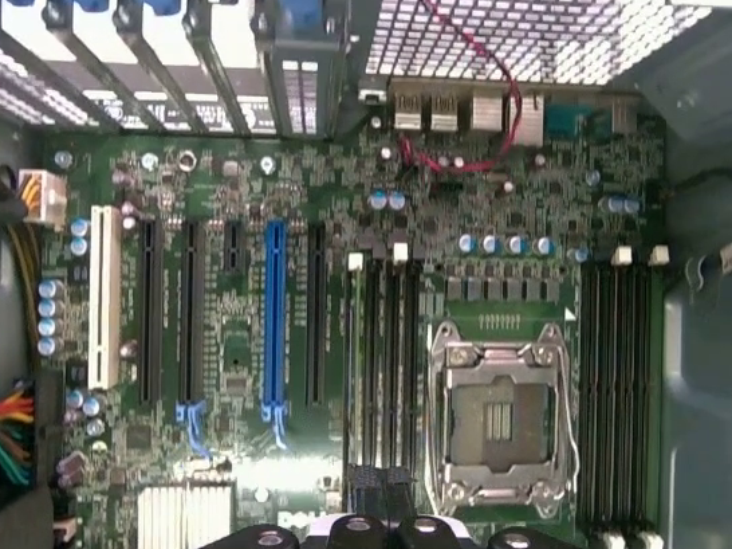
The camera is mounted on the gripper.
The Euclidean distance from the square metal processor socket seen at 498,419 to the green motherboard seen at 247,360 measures thirteen centimetres.
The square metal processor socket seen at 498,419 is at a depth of twenty-eight centimetres.
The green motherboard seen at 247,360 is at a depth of twenty-seven centimetres.
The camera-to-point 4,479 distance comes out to twenty-three centimetres.
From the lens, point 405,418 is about twenty-seven centimetres away.
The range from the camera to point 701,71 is twenty-one centimetres.
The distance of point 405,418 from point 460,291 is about seven centimetres.
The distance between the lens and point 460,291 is twenty-eight centimetres.
